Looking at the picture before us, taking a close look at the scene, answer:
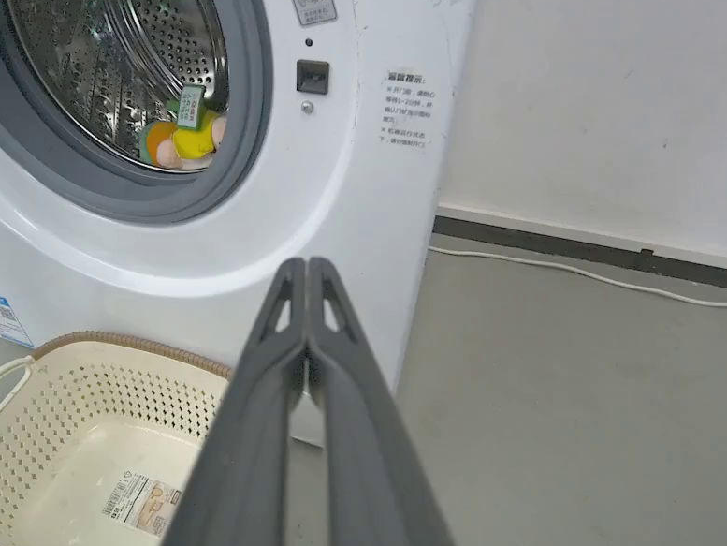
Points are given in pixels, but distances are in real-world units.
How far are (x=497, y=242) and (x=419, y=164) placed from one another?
2.300 feet

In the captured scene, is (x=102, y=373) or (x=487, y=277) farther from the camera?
(x=487, y=277)

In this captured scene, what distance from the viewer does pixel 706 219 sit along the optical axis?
2.787 ft

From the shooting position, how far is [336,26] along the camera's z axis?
0.926 feet

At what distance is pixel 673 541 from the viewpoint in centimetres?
58.2

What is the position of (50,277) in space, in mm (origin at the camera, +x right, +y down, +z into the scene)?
(-379, 7, 505)

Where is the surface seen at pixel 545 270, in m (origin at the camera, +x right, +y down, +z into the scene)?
(0.345, -0.007, 0.936)

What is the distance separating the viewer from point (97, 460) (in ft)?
1.844

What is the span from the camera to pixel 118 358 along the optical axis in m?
0.540

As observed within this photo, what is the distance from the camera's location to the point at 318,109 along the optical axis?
32.0cm

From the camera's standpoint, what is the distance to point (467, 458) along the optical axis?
0.635 metres

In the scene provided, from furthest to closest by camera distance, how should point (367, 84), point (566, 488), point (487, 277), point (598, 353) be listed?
point (487, 277) > point (598, 353) > point (566, 488) > point (367, 84)

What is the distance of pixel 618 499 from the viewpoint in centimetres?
61.6

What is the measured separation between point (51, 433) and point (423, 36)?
61.5cm

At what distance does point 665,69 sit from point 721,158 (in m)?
0.180

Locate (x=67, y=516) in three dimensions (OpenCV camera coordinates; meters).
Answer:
(-0.351, 0.293, 0.508)

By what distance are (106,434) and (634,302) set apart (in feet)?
2.932

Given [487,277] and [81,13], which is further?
[487,277]

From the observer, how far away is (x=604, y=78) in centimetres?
74.4

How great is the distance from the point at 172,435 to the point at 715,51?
3.058 ft

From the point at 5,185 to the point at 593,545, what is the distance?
2.583 ft

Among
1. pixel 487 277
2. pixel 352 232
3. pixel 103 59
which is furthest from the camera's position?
pixel 487 277

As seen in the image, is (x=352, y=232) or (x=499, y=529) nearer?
(x=352, y=232)
